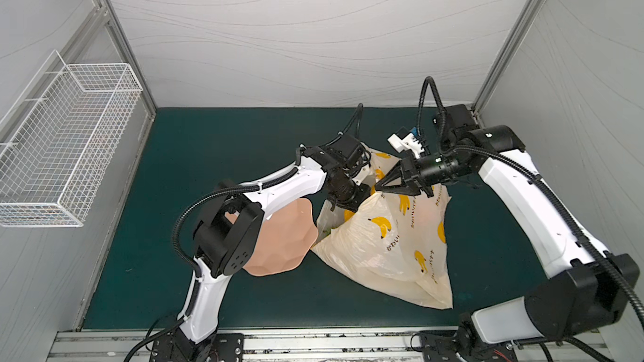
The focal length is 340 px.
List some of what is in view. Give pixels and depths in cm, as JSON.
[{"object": "white wire basket", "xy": [48, 157], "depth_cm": 70.4}, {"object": "aluminium base rail", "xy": [73, 355], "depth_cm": 76.1}]
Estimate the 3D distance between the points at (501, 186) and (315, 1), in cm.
69.0
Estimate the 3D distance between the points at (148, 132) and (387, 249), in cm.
91.3
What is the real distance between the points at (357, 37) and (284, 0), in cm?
24.5
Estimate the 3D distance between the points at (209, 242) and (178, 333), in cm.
24.7
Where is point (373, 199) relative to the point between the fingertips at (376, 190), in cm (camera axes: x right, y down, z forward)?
-0.9, 1.8, -1.3
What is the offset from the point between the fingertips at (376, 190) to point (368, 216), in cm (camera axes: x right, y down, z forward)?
-1.8, 5.6, -0.2
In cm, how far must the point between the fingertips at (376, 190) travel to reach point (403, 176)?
9.1
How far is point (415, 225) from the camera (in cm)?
82.9
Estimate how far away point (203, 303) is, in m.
0.585
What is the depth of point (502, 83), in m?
1.141
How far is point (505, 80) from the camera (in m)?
1.141
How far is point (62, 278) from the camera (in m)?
0.798
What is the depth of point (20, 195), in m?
0.643
